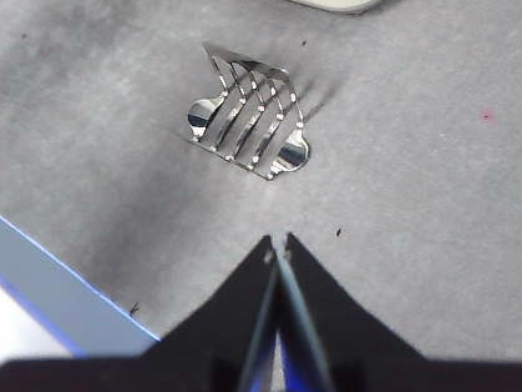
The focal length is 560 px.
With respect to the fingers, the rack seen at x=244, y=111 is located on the left.
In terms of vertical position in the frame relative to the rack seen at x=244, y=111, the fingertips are further down.
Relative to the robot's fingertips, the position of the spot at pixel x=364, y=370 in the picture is lower.
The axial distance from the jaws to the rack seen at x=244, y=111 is 0.331 metres.
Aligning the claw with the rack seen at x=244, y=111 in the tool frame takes 0.028 metres to the left and 0.072 metres down.
